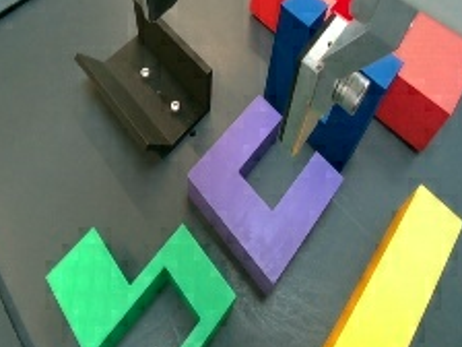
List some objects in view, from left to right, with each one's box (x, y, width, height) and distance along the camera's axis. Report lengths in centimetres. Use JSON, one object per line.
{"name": "purple U-shaped block", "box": [188, 97, 154, 196], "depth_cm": 26.2}
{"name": "blue block", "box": [307, 54, 95, 117], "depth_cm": 29.6}

